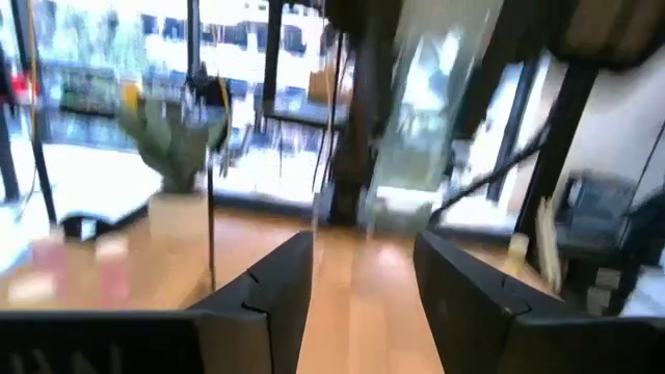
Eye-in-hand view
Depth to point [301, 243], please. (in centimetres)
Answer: 9.2 cm
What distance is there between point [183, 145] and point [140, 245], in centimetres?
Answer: 17.3 cm
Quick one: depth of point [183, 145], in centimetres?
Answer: 49.4 cm
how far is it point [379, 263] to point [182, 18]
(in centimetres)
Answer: 304.0 cm
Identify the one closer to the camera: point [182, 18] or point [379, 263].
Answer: Point [379, 263]
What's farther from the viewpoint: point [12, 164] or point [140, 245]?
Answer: Point [12, 164]
